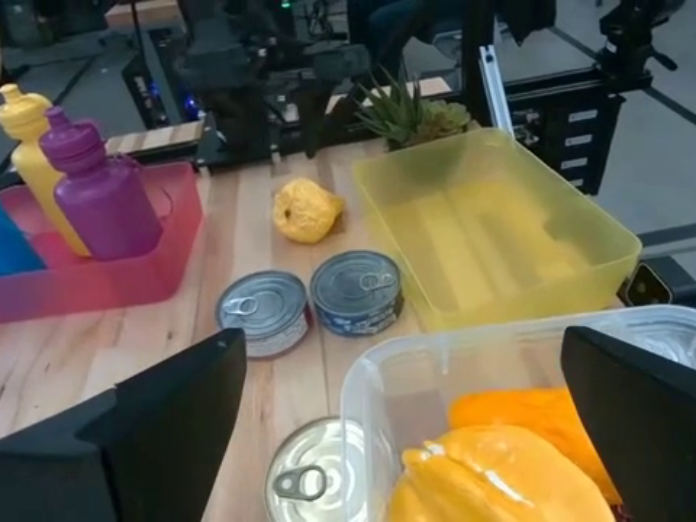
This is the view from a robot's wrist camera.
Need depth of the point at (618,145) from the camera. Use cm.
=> 214.3cm
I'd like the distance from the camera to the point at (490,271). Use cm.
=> 46.6cm
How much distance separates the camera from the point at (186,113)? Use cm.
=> 201.5cm
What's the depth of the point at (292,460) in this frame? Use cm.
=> 31.1cm
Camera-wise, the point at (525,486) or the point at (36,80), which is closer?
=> the point at (525,486)
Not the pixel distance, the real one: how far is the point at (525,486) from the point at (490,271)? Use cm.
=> 31.2cm
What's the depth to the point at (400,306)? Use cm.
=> 43.9cm
